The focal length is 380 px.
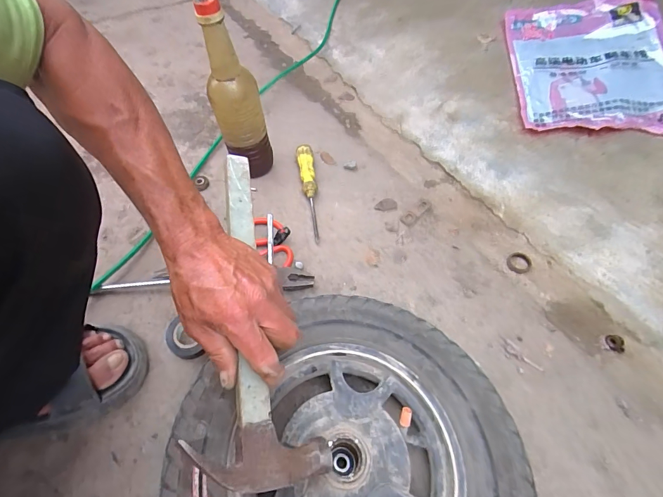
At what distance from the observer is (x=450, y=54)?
78.8cm

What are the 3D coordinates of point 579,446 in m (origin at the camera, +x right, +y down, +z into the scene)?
(0.270, 0.216, 0.453)

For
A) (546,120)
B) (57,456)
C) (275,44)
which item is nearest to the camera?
(57,456)

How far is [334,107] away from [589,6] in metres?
0.543

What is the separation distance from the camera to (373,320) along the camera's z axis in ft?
1.430

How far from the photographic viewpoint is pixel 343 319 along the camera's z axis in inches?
17.05

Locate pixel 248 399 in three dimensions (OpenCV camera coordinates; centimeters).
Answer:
(-7.3, 13.0, 32.8)

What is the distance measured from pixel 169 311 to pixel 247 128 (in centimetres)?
29.6

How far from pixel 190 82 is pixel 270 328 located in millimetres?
740

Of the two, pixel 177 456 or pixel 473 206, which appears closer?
pixel 177 456

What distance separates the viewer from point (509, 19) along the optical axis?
2.556 ft

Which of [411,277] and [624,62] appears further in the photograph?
[624,62]

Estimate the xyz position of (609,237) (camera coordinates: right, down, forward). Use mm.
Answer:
(384, -17, 557)

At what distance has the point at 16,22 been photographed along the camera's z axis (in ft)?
0.808

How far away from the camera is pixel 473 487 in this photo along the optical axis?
36.0 cm

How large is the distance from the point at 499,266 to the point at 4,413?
611mm

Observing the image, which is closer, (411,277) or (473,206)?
(411,277)

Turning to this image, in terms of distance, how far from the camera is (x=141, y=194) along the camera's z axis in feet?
1.028

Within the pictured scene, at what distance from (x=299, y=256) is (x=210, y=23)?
338 millimetres

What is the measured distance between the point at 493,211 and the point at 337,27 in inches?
24.95

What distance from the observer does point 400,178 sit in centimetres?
66.2

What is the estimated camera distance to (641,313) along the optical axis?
51.9cm

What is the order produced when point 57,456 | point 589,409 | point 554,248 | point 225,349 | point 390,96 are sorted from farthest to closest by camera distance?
1. point 390,96
2. point 554,248
3. point 589,409
4. point 57,456
5. point 225,349
